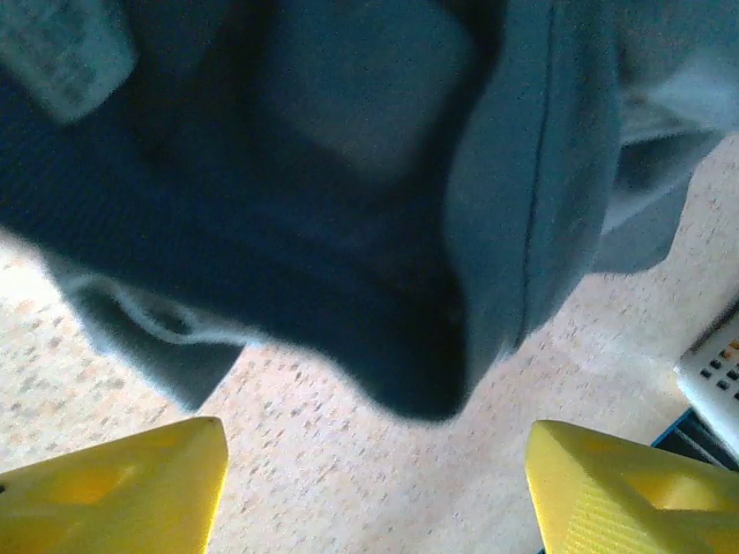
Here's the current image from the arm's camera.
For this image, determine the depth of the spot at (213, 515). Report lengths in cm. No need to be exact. 9cm
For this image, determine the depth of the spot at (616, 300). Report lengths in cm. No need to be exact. 26cm
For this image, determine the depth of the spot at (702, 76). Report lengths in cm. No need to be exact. 10cm
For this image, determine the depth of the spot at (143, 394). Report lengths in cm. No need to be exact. 14cm
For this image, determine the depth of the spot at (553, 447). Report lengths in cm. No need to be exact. 8cm
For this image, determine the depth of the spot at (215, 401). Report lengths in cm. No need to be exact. 16cm
